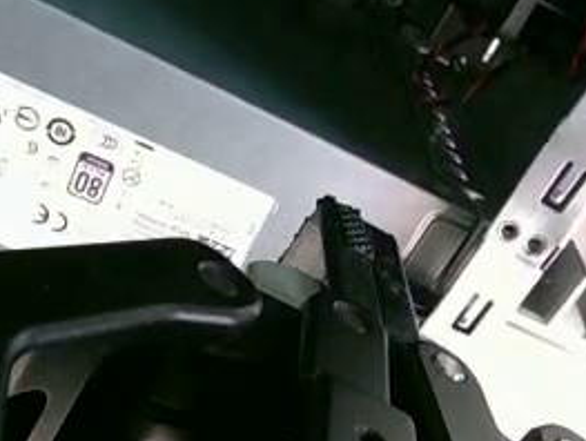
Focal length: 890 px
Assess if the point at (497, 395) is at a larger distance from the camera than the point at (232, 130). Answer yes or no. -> Yes
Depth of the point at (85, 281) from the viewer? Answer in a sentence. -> The distance between the camera and the point at (85, 281) comes out to 10.2 cm.
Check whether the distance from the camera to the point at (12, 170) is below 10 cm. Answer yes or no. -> No
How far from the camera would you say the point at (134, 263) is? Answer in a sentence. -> Looking through the camera, the point at (134, 263) is about 11.1 cm away.
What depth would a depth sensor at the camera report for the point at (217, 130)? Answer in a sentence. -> The image puts the point at (217, 130) at a depth of 20.8 cm.
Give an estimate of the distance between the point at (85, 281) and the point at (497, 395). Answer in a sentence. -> Measured in 3D, the distance from the point at (85, 281) to the point at (497, 395) is 35.8 cm.
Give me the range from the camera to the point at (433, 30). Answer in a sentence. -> The distance from the camera to the point at (433, 30) is 33.7 cm.
